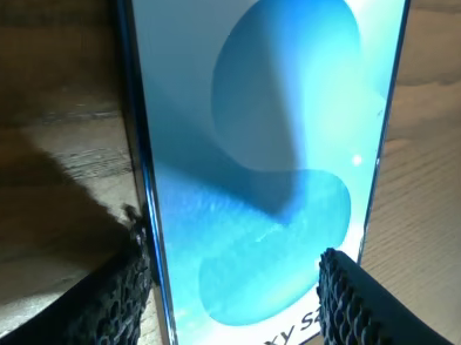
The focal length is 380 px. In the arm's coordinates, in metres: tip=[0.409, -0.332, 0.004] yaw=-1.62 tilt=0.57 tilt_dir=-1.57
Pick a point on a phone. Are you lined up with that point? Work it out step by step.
Phone: pixel (262, 4)
Spot straight below the gripper: (224, 264)
Gap right in the picture ≈ 0.007 m
Gap up in the picture ≈ 0.063 m
Picture right, in the arm's axes = (cos(yaw), sin(yaw)) = (cos(-1.62), sin(-1.62)) = (-0.049, -0.999)
Picture up, in the arm's axes = (-sin(yaw), cos(yaw)) = (0.999, -0.049)
Move = gap right × picture right + gap up × picture up = 0.007 × (-0.049, -0.999) + 0.063 × (0.999, -0.049) = (0.063, -0.010) m
Target = tip + move = (0.409, -0.332) + (0.063, -0.010) = (0.472, -0.342) m
Distance to move = √(0.063² + (-0.010)²) = 0.064 m
Lined up (within 0.02 m)? 0.064 ≥ 0.02, so no
